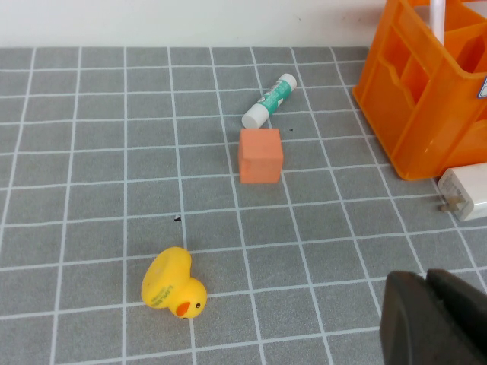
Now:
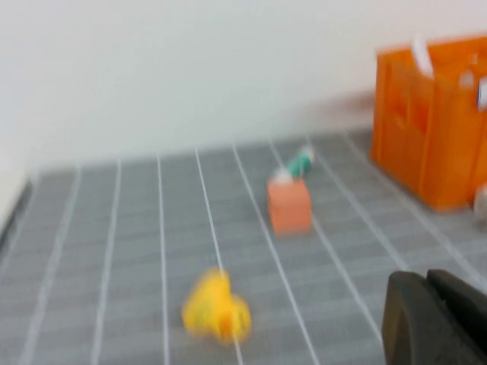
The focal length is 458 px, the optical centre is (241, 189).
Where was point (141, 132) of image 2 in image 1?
[105, 18]
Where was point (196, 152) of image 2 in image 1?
[168, 48]
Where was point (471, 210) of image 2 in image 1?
[435, 185]
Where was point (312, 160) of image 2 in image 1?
[293, 86]
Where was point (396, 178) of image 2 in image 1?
[374, 129]
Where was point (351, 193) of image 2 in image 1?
[326, 140]
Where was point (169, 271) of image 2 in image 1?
[130, 216]
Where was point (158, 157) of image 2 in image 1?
[125, 49]
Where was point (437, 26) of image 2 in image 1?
out of view
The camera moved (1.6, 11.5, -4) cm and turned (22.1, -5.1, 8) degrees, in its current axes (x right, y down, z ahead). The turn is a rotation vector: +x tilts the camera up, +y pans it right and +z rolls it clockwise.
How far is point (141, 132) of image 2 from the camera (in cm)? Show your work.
In image 1: (105, 18)
Lens distortion: small
Corrected for the turn = (105, 18) rotated by (-22.1, 5.1, -8) degrees = (146, 219)
Parallax in y = 219 - 132 = 87 px
Pixels from centre = 219 - 189 = 30 px
Depth = (focal length × move down - pixels from centre × move ahead) / parallax = (458 × 11.5 - 30 × (-4)) / 87 = (5267 - (-120)) / 87 = 5387 / 87 = 61.9 cm
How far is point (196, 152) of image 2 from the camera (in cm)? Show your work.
In image 1: (168, 48)
Lens distortion: small
Corrected for the turn = (168, 48) rotated by (-22.1, 5.1, -8) degrees = (206, 237)
Parallax in y = 237 - 152 = 85 px
Pixels from centre = 237 - 189 = 48 px
Depth = (focal length × move down - pixels from centre × move ahead) / parallax = (458 × 11.5 - 48 × (-4)) / 85 = (5267 - (-192)) / 85 = 5459 / 85 = 64.2 cm
